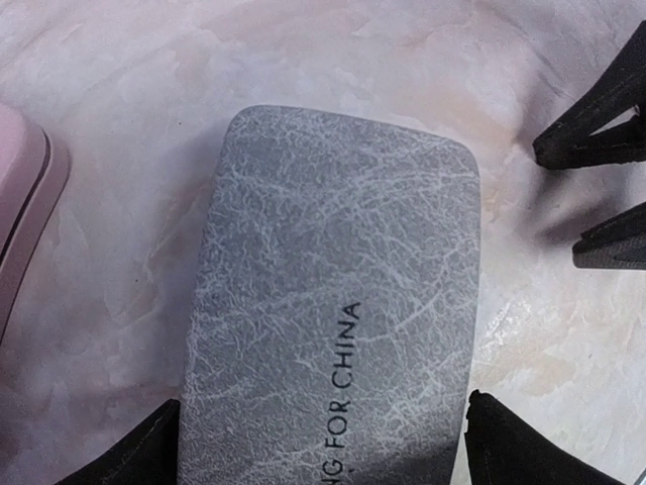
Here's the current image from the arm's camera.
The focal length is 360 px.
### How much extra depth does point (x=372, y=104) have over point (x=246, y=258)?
by 2.0 inches

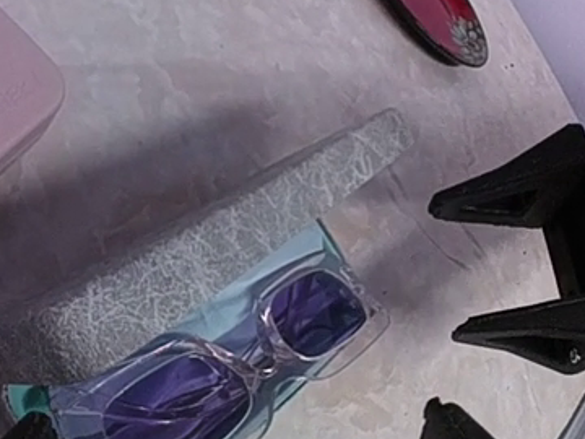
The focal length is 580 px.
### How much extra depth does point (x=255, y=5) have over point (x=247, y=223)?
by 7.2 inches

